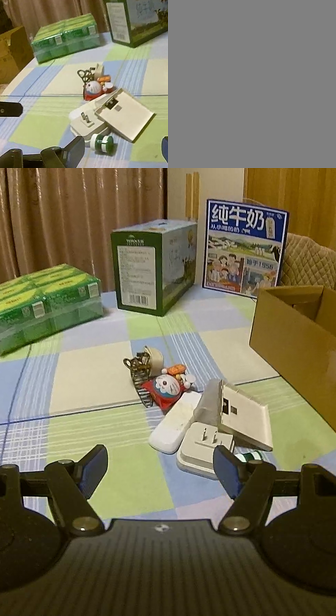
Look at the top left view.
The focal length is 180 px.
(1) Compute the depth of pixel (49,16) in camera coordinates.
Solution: About 177.4 cm.
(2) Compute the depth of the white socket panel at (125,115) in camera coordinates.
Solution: About 33.5 cm.
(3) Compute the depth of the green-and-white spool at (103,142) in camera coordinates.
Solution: About 28.6 cm.
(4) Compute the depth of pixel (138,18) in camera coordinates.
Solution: About 57.3 cm.
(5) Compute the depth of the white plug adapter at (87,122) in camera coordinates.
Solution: About 33.5 cm.
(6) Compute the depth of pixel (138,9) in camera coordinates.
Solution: About 55.8 cm.
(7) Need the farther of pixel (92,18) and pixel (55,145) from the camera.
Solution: Pixel (92,18).
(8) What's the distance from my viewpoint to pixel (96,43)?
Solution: About 68.8 cm.
